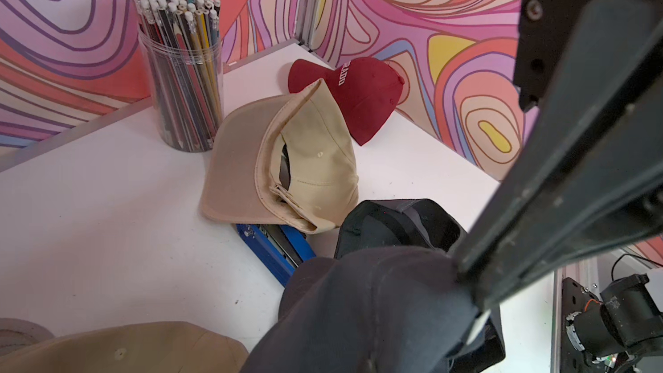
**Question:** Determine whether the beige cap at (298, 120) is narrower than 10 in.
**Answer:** yes

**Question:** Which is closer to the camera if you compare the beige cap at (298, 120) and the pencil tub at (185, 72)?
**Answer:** the pencil tub

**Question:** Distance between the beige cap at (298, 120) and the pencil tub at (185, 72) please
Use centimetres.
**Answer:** approximately 13.9 cm

